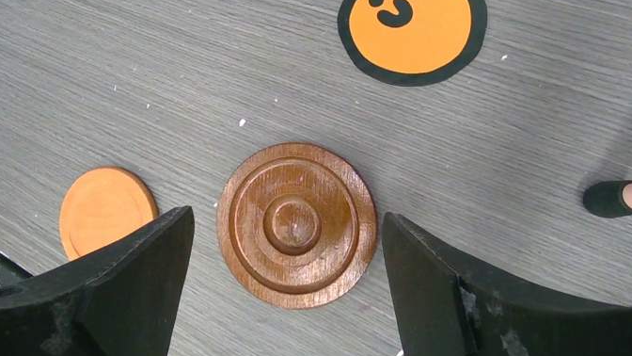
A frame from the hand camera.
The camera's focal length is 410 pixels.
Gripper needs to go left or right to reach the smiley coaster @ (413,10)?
right
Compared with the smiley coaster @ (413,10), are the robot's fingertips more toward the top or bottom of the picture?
bottom
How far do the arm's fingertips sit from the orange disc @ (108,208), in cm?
~21.5 cm
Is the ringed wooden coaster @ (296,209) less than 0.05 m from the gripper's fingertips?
no
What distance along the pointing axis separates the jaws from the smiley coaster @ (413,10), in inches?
~6.3 in
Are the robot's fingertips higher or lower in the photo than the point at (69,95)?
lower
